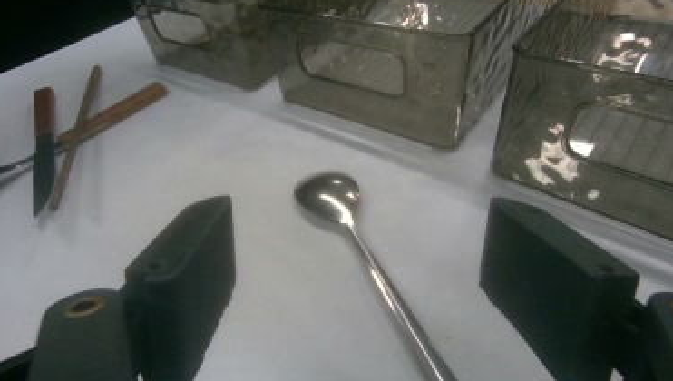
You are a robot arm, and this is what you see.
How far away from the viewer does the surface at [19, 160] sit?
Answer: around 30.5 cm
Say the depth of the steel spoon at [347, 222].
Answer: around 22.3 cm
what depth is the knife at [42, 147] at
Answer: around 29.8 cm
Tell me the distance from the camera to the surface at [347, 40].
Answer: around 24.5 cm
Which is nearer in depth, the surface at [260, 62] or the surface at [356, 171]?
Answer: the surface at [356, 171]
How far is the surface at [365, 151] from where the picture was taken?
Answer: around 26.7 cm
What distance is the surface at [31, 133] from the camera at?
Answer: around 33.2 cm
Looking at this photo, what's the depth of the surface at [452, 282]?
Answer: around 19.1 cm
